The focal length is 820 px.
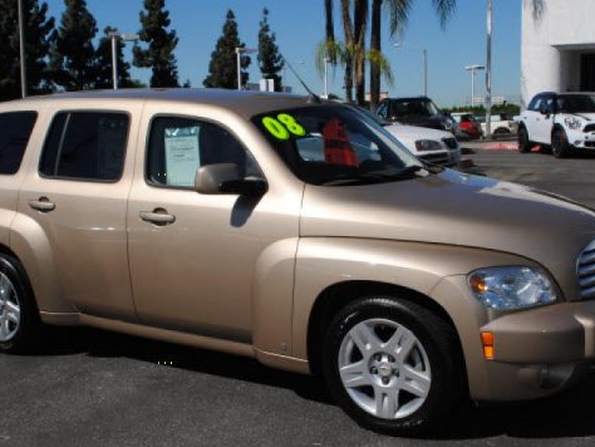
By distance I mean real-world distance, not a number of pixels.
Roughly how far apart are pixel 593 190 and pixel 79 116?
413 inches

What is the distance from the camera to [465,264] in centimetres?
381

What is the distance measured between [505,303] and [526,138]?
18.4 meters

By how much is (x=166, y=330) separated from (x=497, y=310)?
6.61ft

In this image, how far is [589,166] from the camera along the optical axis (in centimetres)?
1723

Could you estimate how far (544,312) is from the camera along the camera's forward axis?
3762 millimetres

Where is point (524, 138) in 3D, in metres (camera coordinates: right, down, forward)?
(5.97, -2.23, 21.45)

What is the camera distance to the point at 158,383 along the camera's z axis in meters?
4.95

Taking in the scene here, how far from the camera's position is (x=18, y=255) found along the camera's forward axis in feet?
17.3

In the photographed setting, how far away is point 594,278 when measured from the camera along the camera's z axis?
13.2ft

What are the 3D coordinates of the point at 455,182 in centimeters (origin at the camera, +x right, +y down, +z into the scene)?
(92, -24, 477)

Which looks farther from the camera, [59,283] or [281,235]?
[59,283]

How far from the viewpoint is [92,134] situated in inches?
203

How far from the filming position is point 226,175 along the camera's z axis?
4.36m

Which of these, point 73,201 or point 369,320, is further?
point 73,201

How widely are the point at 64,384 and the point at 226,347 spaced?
1114 millimetres

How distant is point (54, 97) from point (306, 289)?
245 cm

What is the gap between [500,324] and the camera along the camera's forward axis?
12.2ft

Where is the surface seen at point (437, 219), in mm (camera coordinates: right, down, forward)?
(688, -22, 4010)

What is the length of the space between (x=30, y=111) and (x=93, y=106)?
0.61 meters

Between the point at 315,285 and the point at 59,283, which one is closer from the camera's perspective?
the point at 315,285
